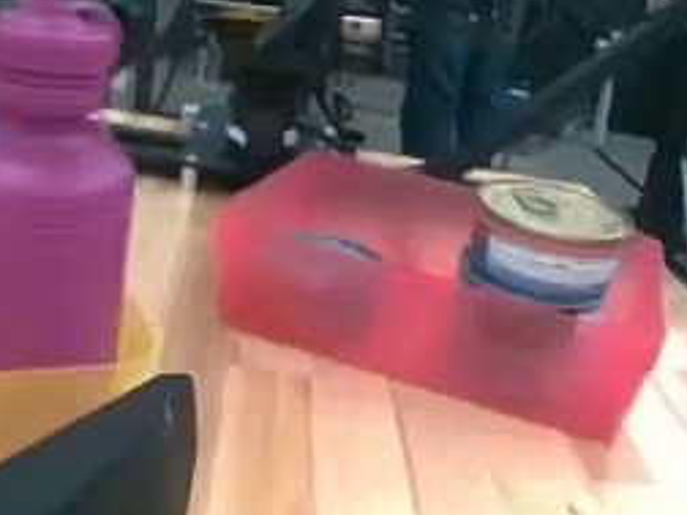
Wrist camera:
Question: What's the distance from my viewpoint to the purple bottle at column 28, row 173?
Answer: 0.297 meters

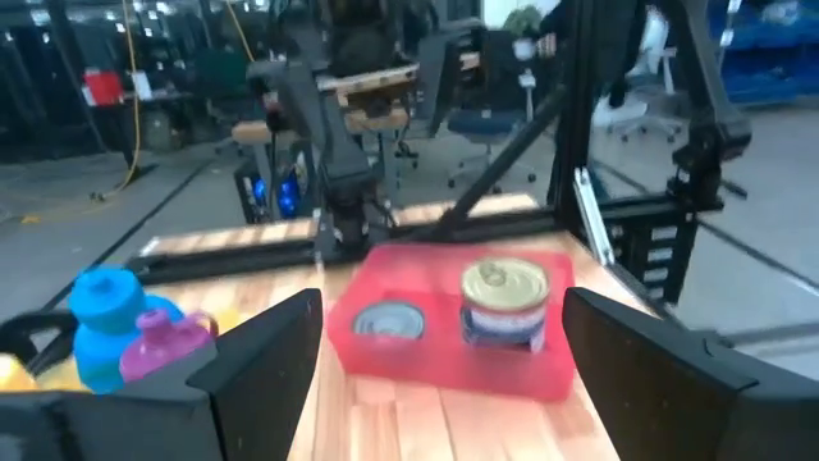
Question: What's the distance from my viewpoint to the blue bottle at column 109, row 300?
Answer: 0.316 meters

